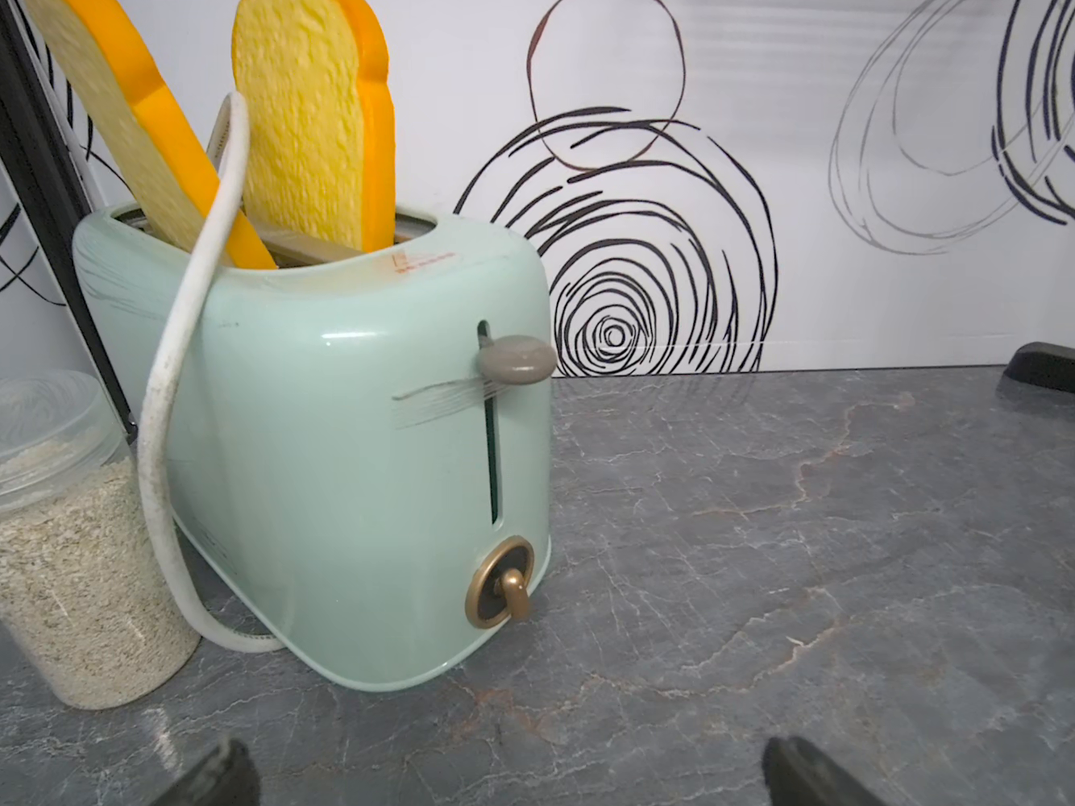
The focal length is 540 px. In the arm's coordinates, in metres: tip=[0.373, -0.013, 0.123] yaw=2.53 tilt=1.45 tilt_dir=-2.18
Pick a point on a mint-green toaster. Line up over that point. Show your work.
Mint-green toaster: at (361, 475)
Going straight down, the gripper lands: below the image
Offset right in the image ≈ -0.049 m
Offset up in the image ≈ 0.093 m
Image right, in the arm's axes = (cos(yaw), sin(yaw)) = (cos(2.53), sin(2.53)) = (-0.819, 0.574)
Image up, in the arm's axes = (-sin(yaw), cos(yaw)) = (-0.574, -0.819)
Move = offset right * image right + offset up * image up = -0.049 * (-0.819, 0.574) + 0.093 * (-0.574, -0.819) = (-0.013, -0.104) m
Target = tip + move = (0.373, -0.013) + (-0.013, -0.104) = (0.360, -0.117) m
Distance to move = sqrt((-0.013)^2 + (-0.104)^2) = 0.105 m
Lined up to begin with (within 0.02 m)? 0.105 >= 0.02, so no
